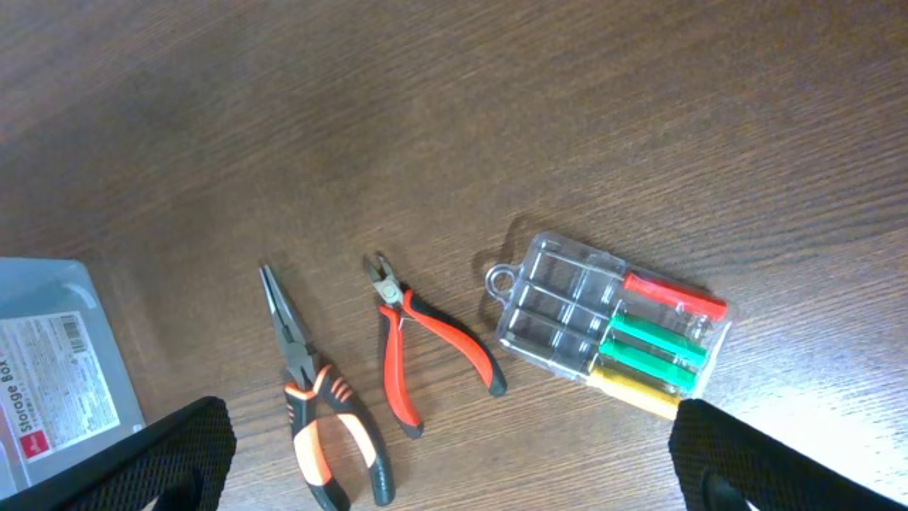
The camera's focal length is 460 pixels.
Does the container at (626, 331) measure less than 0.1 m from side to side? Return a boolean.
True

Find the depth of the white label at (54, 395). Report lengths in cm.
26.3

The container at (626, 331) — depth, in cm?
25.3

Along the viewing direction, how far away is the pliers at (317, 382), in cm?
28.3

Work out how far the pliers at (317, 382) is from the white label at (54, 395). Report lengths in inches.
5.8

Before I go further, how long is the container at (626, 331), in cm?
13.2

